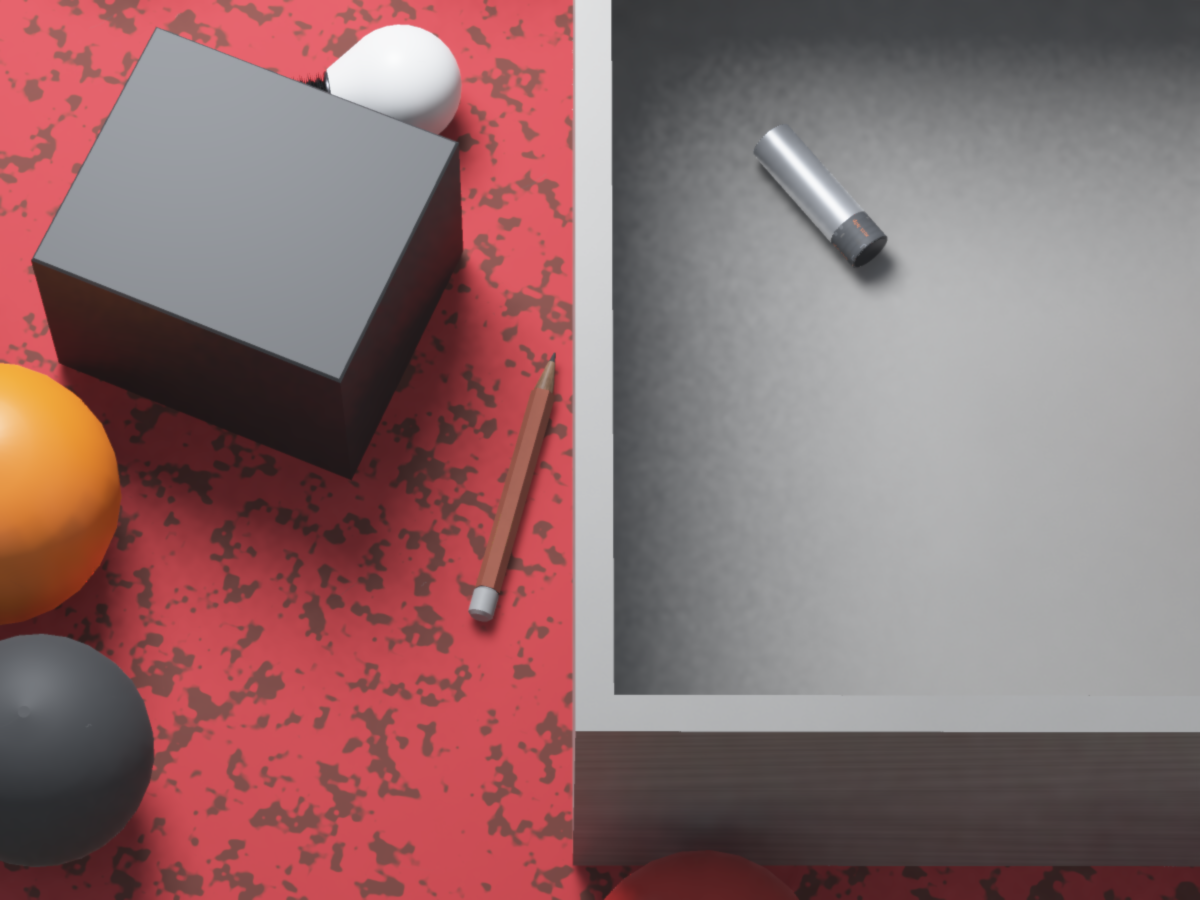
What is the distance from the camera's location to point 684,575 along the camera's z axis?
3.944 ft

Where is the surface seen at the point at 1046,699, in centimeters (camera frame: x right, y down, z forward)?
(11.9, 6.7, 106.4)

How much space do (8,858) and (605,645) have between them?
7.58 inches

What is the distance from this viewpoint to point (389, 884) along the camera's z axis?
116.6cm

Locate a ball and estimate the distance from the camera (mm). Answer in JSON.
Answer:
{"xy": [67, 750], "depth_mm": 1115}

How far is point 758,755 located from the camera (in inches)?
42.42

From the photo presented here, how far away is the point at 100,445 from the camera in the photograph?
1.16 meters

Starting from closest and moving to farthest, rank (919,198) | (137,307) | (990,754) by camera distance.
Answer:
(990,754) < (137,307) < (919,198)

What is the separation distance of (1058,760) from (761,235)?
0.776 ft

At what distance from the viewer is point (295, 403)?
117.7cm

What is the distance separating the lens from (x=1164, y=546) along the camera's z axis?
3.963 feet

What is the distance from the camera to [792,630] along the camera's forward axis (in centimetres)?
119.6

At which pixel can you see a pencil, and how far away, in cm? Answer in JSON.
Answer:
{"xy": [514, 496], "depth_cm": 120.7}

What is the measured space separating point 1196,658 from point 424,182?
0.27 m

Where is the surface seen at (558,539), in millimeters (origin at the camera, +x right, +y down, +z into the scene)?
(-13, 27, 1209)

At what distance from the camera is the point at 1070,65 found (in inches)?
50.11

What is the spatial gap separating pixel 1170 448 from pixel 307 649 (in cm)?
27.1

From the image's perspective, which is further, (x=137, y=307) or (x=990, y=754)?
(x=137, y=307)

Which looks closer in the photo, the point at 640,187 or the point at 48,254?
the point at 48,254
